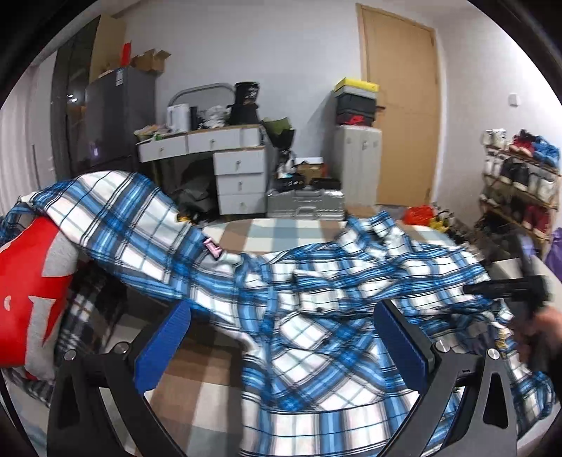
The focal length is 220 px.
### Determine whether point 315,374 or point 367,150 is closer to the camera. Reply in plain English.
It's point 315,374.

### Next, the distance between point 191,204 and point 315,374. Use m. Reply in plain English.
Approximately 1.51 metres.

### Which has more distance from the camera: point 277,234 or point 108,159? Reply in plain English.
The farther one is point 108,159.

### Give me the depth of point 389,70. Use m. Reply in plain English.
About 1.28 metres.

